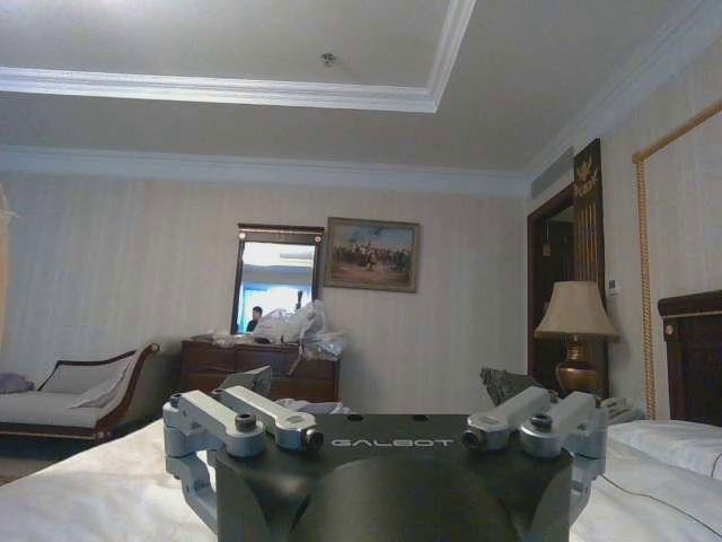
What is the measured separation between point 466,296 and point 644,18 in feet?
7.407

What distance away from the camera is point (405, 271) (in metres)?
3.826

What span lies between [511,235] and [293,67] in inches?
90.66

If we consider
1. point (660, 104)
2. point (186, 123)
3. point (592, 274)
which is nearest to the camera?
point (660, 104)

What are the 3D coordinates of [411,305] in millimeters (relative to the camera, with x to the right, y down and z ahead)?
(475, 267, 3782)

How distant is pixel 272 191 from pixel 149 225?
1.117 metres

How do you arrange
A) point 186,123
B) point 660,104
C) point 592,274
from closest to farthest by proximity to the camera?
point 660,104 < point 592,274 < point 186,123

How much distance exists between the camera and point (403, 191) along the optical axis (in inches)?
155.06

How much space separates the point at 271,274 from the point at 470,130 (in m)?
1.966

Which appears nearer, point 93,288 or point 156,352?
point 156,352

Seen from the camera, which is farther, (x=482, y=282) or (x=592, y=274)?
(x=482, y=282)

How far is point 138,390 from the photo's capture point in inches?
117.76

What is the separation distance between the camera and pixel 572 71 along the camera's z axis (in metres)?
2.506

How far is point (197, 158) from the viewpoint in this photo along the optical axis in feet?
12.868

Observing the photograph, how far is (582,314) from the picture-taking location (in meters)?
2.343

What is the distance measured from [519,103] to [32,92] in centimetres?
324.1

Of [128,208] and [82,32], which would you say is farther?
[128,208]

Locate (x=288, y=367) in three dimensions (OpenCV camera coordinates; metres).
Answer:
(-0.488, 0.676, 3.201)

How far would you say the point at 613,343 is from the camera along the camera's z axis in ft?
8.170

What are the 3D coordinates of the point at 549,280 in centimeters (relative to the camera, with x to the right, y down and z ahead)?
(162.2, 5.3, 367.0)

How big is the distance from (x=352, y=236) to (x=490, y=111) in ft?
4.951

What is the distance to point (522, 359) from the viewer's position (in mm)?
3711

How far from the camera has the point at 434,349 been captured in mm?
3723
